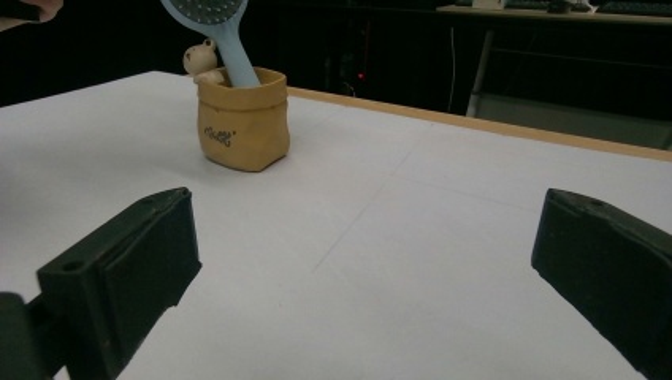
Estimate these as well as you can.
Question: Check which of point (249,114) and point (395,56) is farther from the camera.
Answer: point (395,56)

Question: point (143,284) or point (279,40) nearer to camera
Answer: point (143,284)

Question: Distance of point (376,312) from the lens? Roughly is fine.
Answer: 0.2 metres

Question: Let me know the depth of point (603,122). Roughly is fine.
Answer: 1.4 metres

Question: How far do you reckon point (249,114) is from point (175,49)? Roughly is fine.
Answer: 1.3 metres

